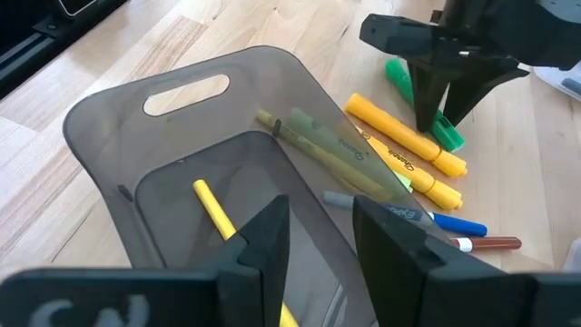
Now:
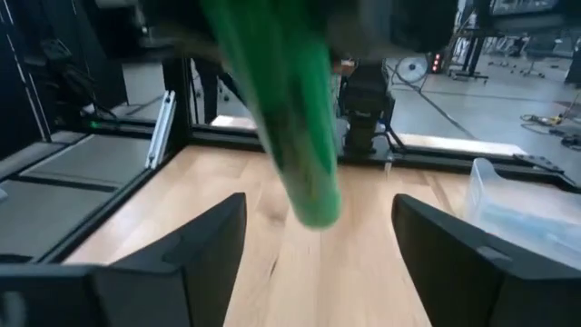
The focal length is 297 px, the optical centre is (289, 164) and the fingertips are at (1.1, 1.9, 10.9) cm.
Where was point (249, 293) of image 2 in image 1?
[320, 43]
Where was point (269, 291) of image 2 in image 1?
[338, 47]
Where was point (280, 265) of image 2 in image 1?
[349, 33]
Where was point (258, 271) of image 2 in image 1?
[331, 29]
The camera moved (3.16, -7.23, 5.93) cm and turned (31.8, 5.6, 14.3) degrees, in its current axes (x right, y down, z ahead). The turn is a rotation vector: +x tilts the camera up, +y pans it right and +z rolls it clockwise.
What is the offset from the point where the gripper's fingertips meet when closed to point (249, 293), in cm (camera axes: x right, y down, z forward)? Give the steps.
Same point in image 1: (320, 43)
Lens distortion: small
Without the rotation = (320, 43) rotated by (-31.8, -5.6, -14.3) degrees = (281, 213)
Parallax in y = 213 - 293 = -80 px
Pixels from centre = 213 - 164 = 49 px
Depth = (focal length * move down - pixels from centre * move ahead) / parallax = (297 * (-7.23) - 49 * 5.93) / (-80) = (-2147.31 - 290.57) / (-80) = -2437.88 / (-80) = 30.5 cm
Right of the camera: about -4.2 cm
Down from the camera: about 13.4 cm
From the fingertips = (right, down, depth) - fingertips = (-4.2, 13.4, 30.5) - (1.1, 1.9, 10.9) = (-5.3, 11.5, 19.6) cm
Between the fingers? no
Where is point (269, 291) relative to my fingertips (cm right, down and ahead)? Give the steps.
Same point in image 1: (338, 47)
Lens distortion: small
Without the rotation = (338, 47) rotated by (-31.8, -5.6, -14.3) degrees = (298, 212)
Parallax in y = 212 - 291 = -79 px
Pixels from centre = 212 - 164 = 48 px
Depth = (focal length * move down - pixels from centre * move ahead) / parallax = (297 * (-7.23) - 48 * 5.93) / (-79) = (-2147.31 - 284.64) / (-79) = -2431.95 / (-79) = 30.8 cm
Right of the camera = (x - centre x) * depth / focal length = (269 - 289) * 30.8 / 297 = -2.1 cm
Down from the camera = (y - centre y) * depth / focal length = (291 - 164) * 30.8 / 297 = 13.2 cm
From the fingertips = (right, down, depth) - fingertips = (-2.1, 13.2, 30.8) - (1.1, 1.9, 10.9) = (-3.2, 11.3, 19.9) cm
Between the fingers? no
